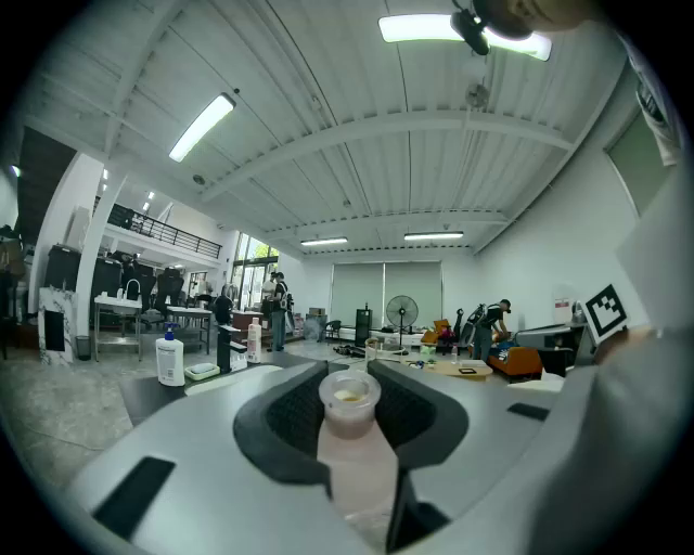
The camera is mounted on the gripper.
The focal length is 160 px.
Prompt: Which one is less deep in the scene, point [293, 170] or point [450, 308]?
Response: point [293, 170]

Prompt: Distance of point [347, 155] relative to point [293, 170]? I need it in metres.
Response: 0.84 m

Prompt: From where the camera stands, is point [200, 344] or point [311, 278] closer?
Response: point [200, 344]

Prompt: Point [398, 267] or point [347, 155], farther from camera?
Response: point [398, 267]

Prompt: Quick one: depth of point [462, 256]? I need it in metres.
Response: 4.01 m

